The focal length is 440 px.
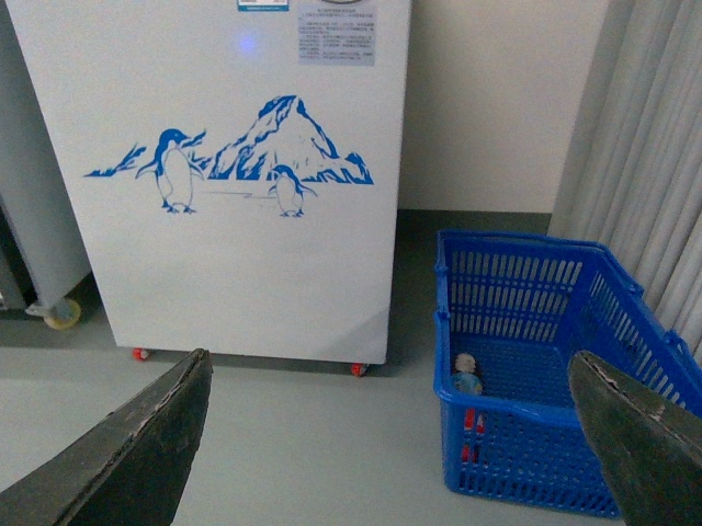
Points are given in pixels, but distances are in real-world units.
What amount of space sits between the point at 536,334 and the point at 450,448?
1.416 ft

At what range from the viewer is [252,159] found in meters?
0.643

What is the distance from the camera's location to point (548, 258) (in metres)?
0.852

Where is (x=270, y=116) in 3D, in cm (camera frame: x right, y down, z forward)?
(-11.3, -21.3, 61.0)

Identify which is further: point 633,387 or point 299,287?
point 299,287

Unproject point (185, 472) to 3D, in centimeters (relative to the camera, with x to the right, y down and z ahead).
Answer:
(-3.4, 4.2, 8.9)

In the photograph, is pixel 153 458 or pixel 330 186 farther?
pixel 330 186

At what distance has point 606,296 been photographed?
2.539ft

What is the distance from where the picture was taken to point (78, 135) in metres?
0.632

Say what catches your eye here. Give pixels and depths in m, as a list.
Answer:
- blue basket [527, 470]: 0.608 m

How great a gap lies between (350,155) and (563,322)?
0.595 meters

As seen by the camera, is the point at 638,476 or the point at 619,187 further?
the point at 619,187

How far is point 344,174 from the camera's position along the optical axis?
64.8cm

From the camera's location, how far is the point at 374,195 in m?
0.658

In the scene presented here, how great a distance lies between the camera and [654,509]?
0.076 meters

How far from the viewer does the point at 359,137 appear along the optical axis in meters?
0.608

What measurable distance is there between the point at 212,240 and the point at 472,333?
0.585 meters

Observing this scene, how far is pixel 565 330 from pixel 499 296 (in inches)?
6.18
